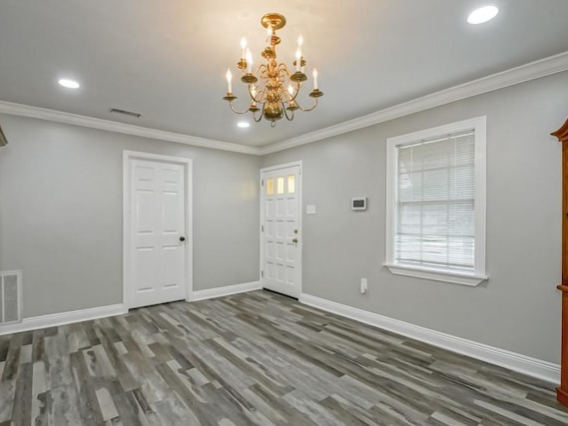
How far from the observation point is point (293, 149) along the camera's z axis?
5008mm

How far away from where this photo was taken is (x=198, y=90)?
3072 millimetres

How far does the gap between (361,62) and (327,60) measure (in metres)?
0.29

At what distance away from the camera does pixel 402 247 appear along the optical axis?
3569 mm

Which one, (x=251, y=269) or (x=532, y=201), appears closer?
(x=532, y=201)

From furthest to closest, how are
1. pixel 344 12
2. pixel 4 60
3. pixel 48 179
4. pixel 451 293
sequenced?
pixel 48 179, pixel 451 293, pixel 4 60, pixel 344 12

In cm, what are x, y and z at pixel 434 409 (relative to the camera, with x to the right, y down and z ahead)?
(104, 135, 214)

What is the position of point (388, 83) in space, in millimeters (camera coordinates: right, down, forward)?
(988, -1226, 2937)

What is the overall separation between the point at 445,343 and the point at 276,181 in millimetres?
3434

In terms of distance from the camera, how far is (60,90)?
303 cm

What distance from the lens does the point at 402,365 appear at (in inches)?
109

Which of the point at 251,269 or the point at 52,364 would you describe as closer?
the point at 52,364

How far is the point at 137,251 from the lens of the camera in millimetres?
4372

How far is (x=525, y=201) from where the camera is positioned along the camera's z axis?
265 cm

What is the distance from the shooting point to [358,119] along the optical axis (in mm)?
3926

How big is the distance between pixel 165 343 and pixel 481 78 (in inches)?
157

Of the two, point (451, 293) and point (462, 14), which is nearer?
point (462, 14)

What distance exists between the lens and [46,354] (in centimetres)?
292

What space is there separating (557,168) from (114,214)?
15.6 ft

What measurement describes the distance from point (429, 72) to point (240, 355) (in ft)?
10.2

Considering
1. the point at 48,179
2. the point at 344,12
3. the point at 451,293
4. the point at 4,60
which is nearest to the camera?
the point at 344,12

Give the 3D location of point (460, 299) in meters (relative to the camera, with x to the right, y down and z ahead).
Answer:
(1.71, 0.84, 3.03)

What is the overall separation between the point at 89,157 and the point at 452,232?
4396 mm
